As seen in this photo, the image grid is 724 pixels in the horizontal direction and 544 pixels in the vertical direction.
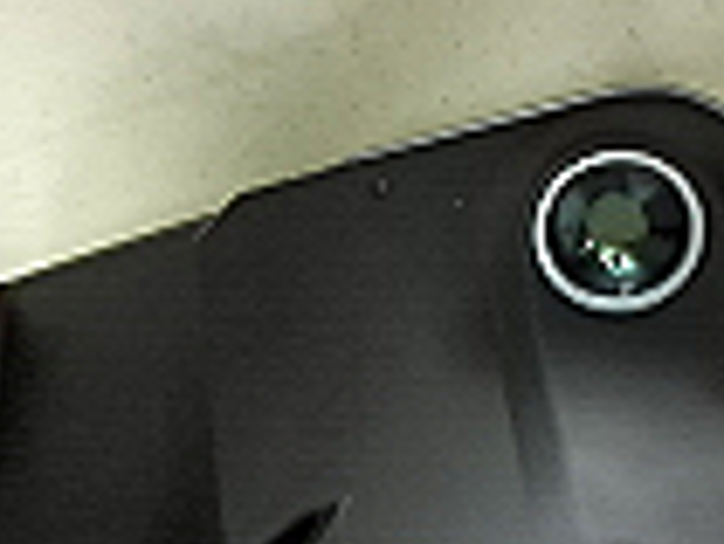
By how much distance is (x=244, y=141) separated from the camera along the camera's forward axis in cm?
60.3

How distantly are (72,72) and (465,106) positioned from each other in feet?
1.417

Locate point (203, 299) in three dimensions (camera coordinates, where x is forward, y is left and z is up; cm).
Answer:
(26.5, 6.3, -1.1)

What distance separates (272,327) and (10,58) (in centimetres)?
64.5

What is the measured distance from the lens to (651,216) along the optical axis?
18.2 cm

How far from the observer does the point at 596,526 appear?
18.7cm

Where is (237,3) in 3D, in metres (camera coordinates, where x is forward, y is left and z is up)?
(0.609, 0.115, 0.255)

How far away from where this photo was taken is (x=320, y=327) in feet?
0.780

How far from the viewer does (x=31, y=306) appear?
382mm

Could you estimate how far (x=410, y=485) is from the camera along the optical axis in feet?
0.708

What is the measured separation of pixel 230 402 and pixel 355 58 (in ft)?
1.278

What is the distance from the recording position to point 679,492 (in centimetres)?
17.7

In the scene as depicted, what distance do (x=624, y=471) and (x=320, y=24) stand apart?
0.495 meters

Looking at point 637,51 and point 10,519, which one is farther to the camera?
point 637,51

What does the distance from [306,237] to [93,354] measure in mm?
171

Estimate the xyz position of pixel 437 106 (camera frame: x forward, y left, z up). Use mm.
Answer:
(522, -65, 140)

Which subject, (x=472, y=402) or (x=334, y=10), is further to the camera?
(x=334, y=10)

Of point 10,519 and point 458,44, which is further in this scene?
point 458,44

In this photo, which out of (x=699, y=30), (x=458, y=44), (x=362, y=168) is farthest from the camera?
(x=458, y=44)

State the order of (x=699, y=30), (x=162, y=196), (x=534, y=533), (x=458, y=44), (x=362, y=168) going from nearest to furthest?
(x=534, y=533), (x=362, y=168), (x=699, y=30), (x=458, y=44), (x=162, y=196)

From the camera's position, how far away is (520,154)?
20.6 centimetres

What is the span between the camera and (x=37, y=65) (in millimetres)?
715

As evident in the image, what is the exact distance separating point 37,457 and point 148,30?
17.91 inches
